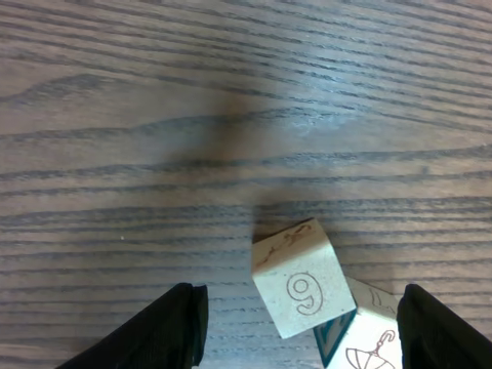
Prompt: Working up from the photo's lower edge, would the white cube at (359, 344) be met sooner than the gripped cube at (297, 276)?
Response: yes

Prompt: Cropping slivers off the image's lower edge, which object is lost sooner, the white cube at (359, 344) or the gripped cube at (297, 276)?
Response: the white cube

